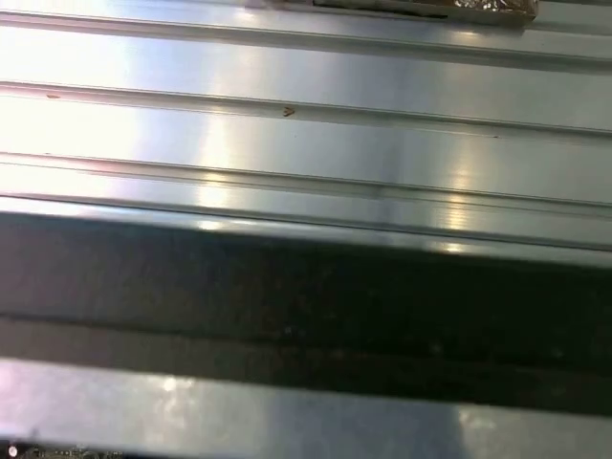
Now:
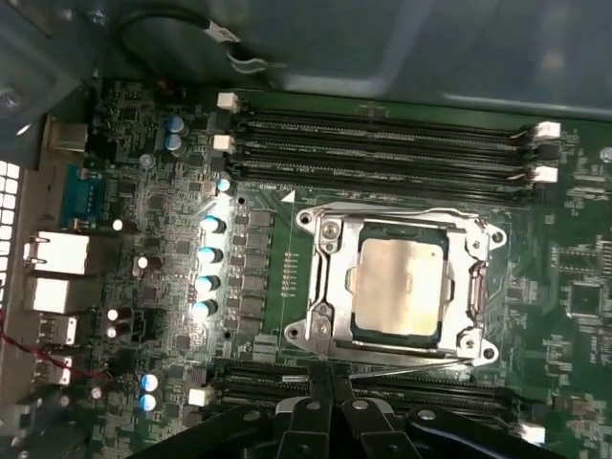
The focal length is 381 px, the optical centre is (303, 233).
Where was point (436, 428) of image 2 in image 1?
on the gripper
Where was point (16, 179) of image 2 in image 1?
out of view
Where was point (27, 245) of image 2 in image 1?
out of view
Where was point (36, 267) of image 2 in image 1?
out of view
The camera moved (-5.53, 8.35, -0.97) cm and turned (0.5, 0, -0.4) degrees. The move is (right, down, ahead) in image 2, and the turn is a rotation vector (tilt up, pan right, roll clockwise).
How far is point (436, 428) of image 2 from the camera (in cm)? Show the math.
Match in image 1: it moves with the camera, so can't triangulate
Estimated depth: about 10.2 cm
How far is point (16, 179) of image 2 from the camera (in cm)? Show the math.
Match in image 1: out of view, so can't triangulate
Estimated depth: about 15.1 cm
